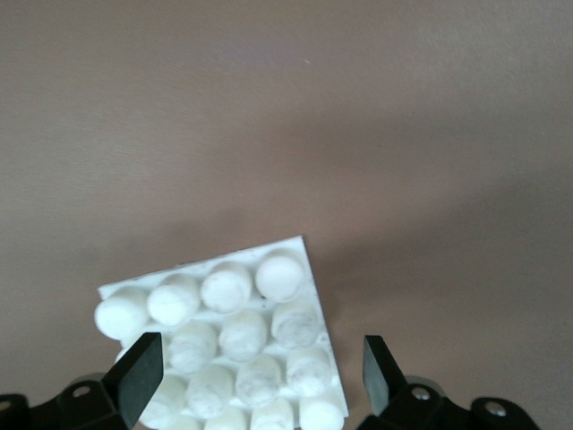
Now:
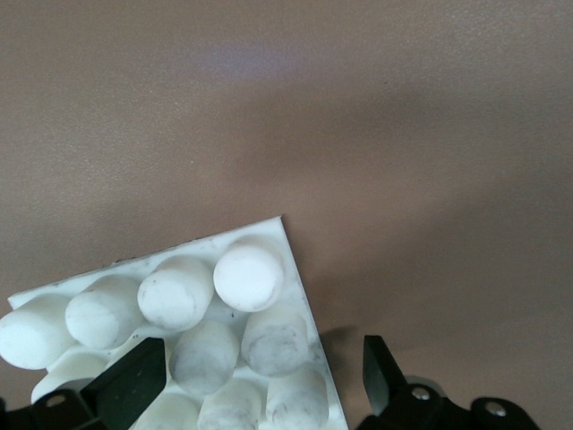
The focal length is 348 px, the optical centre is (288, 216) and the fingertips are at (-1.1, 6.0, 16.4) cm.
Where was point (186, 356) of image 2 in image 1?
[233, 333]
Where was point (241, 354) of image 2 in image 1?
[270, 333]
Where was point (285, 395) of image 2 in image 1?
[301, 363]
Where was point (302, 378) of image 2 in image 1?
[314, 351]
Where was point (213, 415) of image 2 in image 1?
[249, 377]
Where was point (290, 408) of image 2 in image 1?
[304, 373]
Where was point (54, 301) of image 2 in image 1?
[135, 291]
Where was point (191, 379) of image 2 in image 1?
[235, 350]
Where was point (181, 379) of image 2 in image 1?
[228, 350]
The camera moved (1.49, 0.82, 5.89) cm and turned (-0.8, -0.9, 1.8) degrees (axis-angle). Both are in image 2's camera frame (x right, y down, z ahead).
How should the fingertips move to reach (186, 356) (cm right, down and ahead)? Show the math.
Same point in image 1: (233, 333)
Lens distortion: small
Without the rotation = (233, 333) rotated by (0.8, 0.9, -1.8) degrees = (242, 329)
Disparity in x = 242 - 186 = 56 px
Pixels from centre = 242 - 288 = -46 px
Depth = (focal length * move right - pixels from centre * move ahead) / disparity = (348 * 1.49 - (-46) * 5.89) / 56 = (518.52 - (-270.94)) / 56 = 789.46 / 56 = 14.1 cm
Right of the camera = (x - centre x) * depth / focal length = (186 - 288) * 14.1 / 348 = -4.1 cm
Down from the camera = (y - centre y) * depth / focal length = (356 - 216) * 14.1 / 348 = 5.7 cm
From the fingertips = (right, down, depth) - fingertips = (-4.1, 5.7, 14.1) - (-1.1, 6.0, 16.4) = (-3.0, -0.3, -2.3) cm
Would the fingertips close on that exact spot? maybe
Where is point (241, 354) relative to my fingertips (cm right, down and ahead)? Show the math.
Same point in image 1: (270, 333)
Lens distortion: small
Without the rotation = (270, 333) rotated by (0.8, 0.9, -1.8) degrees = (279, 328)
Disparity in x = 279 - 241 = 38 px
Pixels from centre = 279 - 288 = -9 px
Depth = (focal length * move right - pixels from centre * move ahead) / disparity = (348 * 1.49 - (-9) * 5.89) / 38 = (518.52 - (-53.01)) / 38 = 571.53 / 38 = 15.0 cm
Right of the camera = (x - centre x) * depth / focal length = (241 - 288) * 15.0 / 348 = -2.0 cm
Down from the camera = (y - centre y) * depth / focal length = (354 - 216) * 15.0 / 348 = 5.9 cm
From the fingertips = (right, down, depth) - fingertips = (-2.0, 5.9, 15.0) - (-1.1, 6.0, 16.4) = (-0.9, -0.1, -1.4) cm
Would the fingertips close on that exact spot? yes
